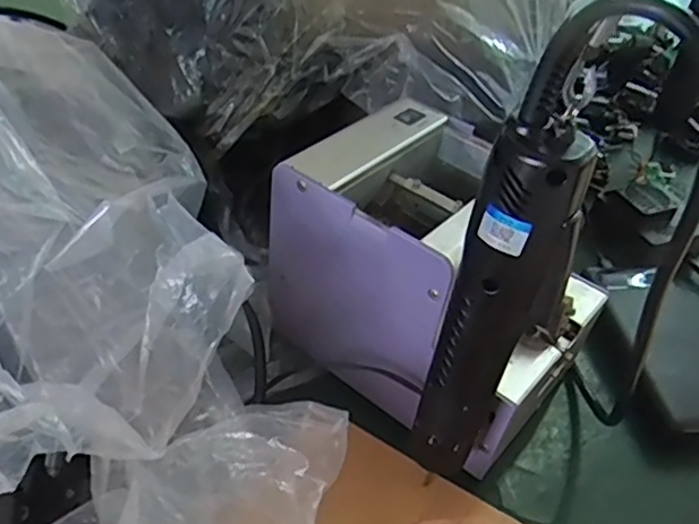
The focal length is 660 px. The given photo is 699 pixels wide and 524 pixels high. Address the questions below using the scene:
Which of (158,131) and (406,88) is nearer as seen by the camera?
(158,131)

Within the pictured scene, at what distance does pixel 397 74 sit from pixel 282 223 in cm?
16.7

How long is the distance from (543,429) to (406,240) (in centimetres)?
19.1

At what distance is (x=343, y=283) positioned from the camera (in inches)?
15.67

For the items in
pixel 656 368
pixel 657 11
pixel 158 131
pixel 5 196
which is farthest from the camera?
pixel 656 368

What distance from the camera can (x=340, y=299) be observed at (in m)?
0.41

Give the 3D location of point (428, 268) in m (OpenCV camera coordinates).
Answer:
(0.041, 0.004, 0.346)

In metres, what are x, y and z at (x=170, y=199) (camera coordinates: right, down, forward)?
(-0.089, -0.031, 0.329)

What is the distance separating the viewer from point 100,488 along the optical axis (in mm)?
320

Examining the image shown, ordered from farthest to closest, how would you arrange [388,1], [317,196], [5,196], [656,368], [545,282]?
[388,1] > [656,368] > [317,196] > [5,196] > [545,282]

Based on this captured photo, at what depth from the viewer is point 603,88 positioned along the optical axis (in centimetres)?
80.1

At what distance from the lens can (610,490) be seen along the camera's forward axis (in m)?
0.43

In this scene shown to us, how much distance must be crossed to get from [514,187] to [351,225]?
132mm

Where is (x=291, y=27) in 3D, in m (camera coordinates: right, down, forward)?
(-0.042, -0.170, 0.491)

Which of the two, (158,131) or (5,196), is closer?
(5,196)

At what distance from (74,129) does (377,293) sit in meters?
0.21

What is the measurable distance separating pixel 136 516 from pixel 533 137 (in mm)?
234

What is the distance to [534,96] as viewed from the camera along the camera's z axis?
0.813 ft

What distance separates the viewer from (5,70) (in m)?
0.42

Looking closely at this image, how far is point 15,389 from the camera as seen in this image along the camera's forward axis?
297 millimetres

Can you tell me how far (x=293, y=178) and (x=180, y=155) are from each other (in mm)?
81

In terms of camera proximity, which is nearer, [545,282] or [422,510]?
[545,282]

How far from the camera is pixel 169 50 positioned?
0.47 metres
